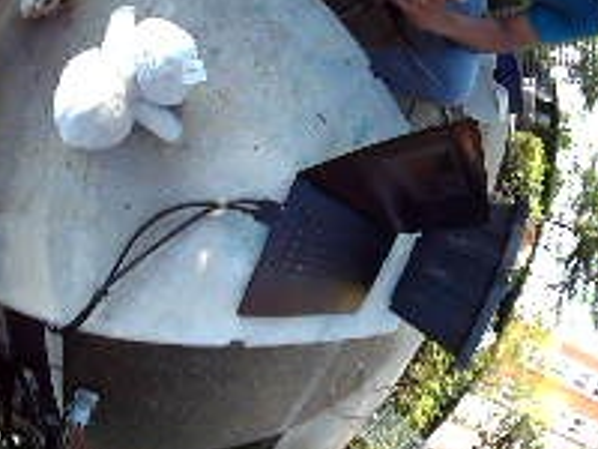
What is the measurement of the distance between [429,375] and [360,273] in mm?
4498

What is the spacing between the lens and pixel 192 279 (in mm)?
303

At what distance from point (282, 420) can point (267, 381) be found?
2.373 feet

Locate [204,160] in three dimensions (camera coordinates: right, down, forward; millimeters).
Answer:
(-116, -78, 262)

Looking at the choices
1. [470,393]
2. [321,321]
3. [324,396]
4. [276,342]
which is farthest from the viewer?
[470,393]

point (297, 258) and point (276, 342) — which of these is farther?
point (276, 342)

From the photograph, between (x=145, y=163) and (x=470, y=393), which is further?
(x=470, y=393)

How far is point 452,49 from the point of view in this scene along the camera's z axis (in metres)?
0.36

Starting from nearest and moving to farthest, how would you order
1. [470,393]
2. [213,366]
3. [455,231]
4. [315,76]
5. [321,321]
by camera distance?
[315,76]
[321,321]
[455,231]
[213,366]
[470,393]

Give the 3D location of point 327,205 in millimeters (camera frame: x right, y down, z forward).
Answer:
(48, -33, 386)

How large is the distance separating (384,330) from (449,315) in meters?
0.34

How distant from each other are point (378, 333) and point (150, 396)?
1135 mm

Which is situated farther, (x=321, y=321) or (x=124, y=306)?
(x=321, y=321)

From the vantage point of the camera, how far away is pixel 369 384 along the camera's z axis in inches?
98.41

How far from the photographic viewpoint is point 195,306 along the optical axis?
317 millimetres

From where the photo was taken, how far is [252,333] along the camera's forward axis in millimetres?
402

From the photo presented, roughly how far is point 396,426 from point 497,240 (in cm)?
477.8

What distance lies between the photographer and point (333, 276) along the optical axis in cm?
46.0

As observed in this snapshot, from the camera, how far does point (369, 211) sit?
429 millimetres

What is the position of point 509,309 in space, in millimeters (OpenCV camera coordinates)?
(4426, 1814, 3322)

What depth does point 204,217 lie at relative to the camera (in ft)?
0.94

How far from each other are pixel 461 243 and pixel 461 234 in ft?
0.09

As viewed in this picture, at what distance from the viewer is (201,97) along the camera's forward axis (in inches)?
9.24
